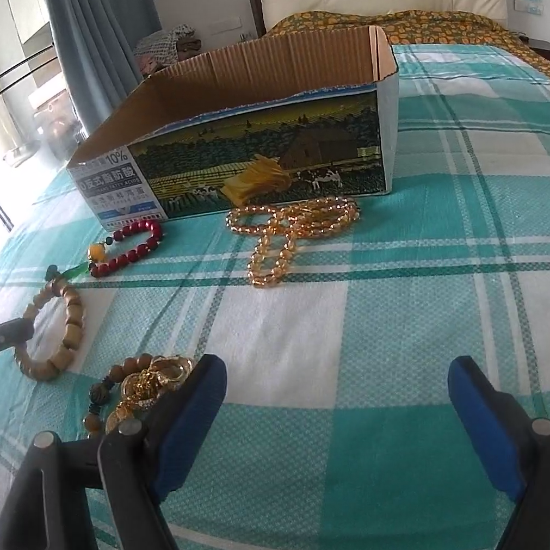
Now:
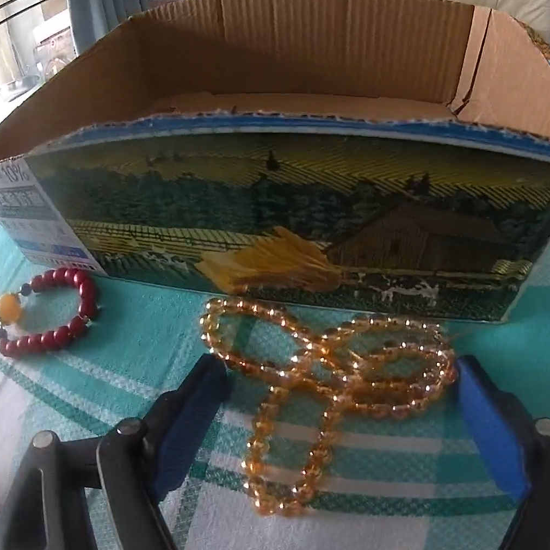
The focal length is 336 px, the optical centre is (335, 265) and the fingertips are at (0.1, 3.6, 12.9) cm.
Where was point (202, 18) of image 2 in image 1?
[199, 71]
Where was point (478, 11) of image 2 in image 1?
[371, 29]
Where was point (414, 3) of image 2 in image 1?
[330, 35]
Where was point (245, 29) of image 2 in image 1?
[229, 73]
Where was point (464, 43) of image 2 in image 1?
[369, 51]
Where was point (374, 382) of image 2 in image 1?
[312, 222]
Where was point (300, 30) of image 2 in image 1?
[265, 67]
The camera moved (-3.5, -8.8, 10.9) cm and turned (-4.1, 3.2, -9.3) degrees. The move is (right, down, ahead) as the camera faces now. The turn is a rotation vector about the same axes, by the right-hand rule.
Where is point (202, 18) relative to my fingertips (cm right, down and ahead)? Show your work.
Same point in image 1: (199, 71)
Lens distortion: too large to triangulate
Estimated depth ≈ 19.6 cm
Right of the camera ≈ -10.5 cm
Down from the camera ≈ -19.6 cm
Offset = (right, down, depth) − fingertips = (-10.5, -19.6, 19.6) − (0.1, 3.6, 12.9) = (-10.6, -23.2, 6.7) cm
Between the fingers? no
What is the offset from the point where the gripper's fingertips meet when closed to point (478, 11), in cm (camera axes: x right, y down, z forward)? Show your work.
Same point in image 1: (371, 29)
Lens distortion: too large to triangulate
Estimated depth ≈ 16.6 cm
Right of the camera ≈ 9.9 cm
Down from the camera ≈ -17.6 cm
Offset = (right, down, depth) − fingertips = (9.9, -17.6, 16.6) − (0.1, 3.6, 12.9) = (9.8, -21.2, 3.7) cm
Between the fingers? no
